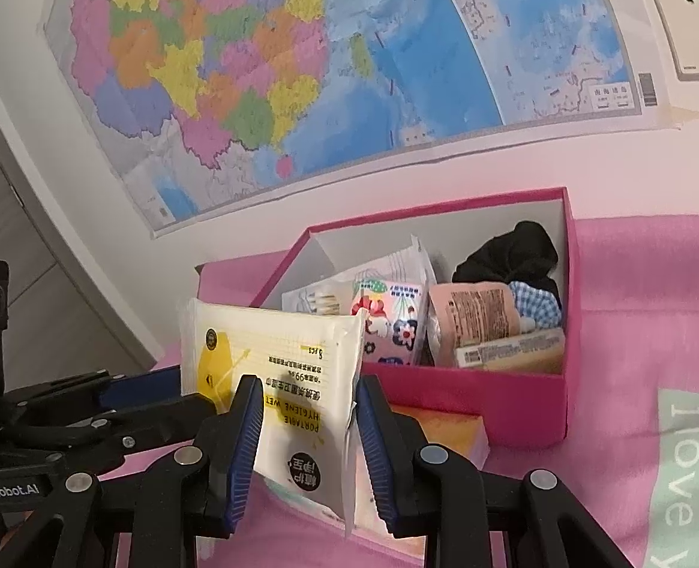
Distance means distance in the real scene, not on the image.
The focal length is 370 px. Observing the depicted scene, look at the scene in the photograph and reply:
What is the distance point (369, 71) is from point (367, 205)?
0.16 m

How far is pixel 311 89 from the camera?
0.36 meters

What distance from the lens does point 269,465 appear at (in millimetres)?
140

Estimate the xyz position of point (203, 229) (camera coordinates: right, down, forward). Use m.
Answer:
(-0.274, -0.104, 0.654)

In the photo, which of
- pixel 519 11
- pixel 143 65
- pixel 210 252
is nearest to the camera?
pixel 519 11

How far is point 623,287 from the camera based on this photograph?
26.4 centimetres

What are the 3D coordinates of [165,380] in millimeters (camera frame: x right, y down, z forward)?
(-99, 53, 177)

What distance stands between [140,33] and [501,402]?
2.044 ft

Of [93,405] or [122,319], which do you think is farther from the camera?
[122,319]

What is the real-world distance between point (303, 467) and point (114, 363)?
1.52 metres

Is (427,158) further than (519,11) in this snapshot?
Yes

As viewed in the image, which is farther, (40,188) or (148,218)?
(40,188)

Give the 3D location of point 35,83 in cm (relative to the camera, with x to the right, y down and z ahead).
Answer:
(-85.2, -57.6, 63.3)

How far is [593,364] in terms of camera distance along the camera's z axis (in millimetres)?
239

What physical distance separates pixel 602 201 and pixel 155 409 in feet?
1.22

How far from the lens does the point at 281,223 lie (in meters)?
0.53

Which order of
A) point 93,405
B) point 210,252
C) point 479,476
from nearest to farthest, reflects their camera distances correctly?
point 479,476, point 93,405, point 210,252

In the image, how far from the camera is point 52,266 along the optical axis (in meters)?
1.10

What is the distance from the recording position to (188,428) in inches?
5.26

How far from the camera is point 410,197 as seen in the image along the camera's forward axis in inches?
15.69

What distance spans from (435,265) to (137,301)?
123.6 cm

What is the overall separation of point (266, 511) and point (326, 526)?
0.06 metres

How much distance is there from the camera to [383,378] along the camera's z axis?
0.738ft
